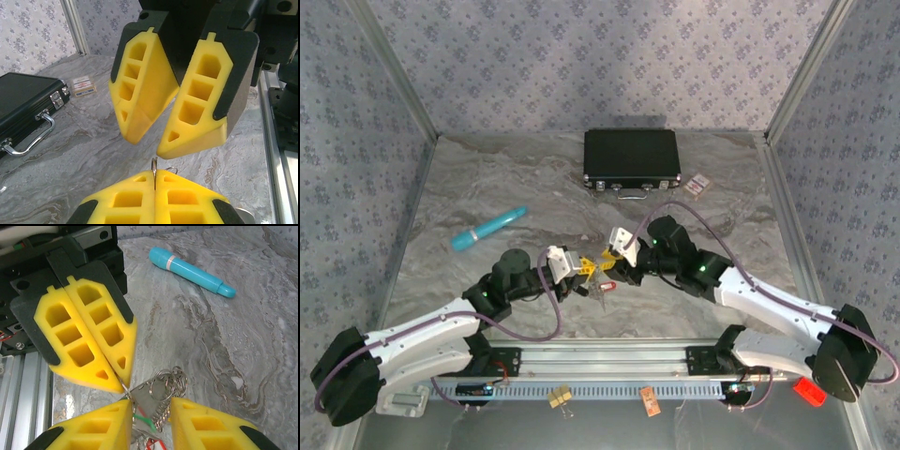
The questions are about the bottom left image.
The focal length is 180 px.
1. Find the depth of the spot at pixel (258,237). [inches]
Approximately 23.1 in
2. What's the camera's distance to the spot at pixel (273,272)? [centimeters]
Approximately 47.6 cm
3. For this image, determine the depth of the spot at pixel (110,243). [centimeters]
Approximately 12.9 cm
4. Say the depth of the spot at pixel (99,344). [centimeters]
Approximately 9.4 cm
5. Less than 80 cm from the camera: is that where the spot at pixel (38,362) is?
Yes
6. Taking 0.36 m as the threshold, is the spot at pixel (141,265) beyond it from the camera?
Yes
